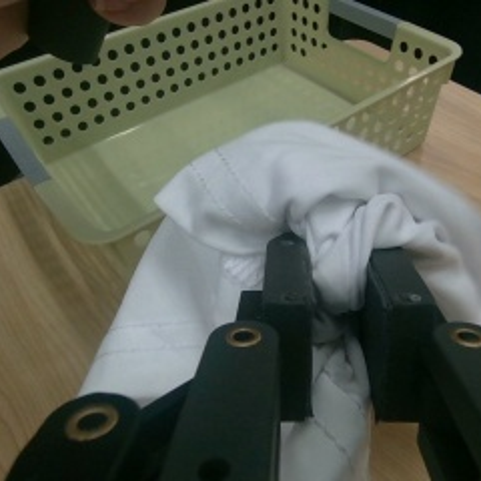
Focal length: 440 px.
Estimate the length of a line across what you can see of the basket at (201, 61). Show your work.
Real size ≈ 30.1 cm
Edge pixels: (22, 173), (439, 36)
Size in the image = √((439 - 22)² + (173 - 36)²) = 439 px
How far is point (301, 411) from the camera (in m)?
0.078
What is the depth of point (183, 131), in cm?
39.6
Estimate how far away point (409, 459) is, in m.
0.213
